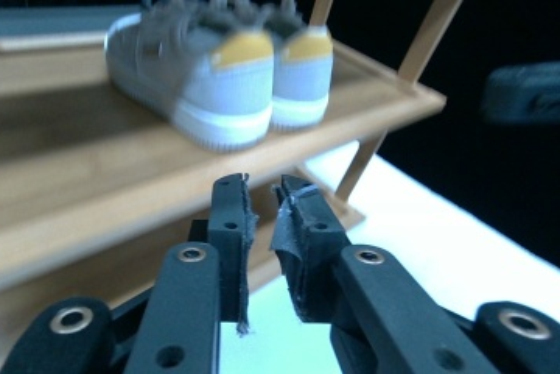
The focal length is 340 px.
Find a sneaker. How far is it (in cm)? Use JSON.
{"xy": [189, 58], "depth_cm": 19.3}
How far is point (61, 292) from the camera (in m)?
0.314
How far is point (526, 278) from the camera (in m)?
0.443
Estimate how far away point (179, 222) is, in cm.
40.2
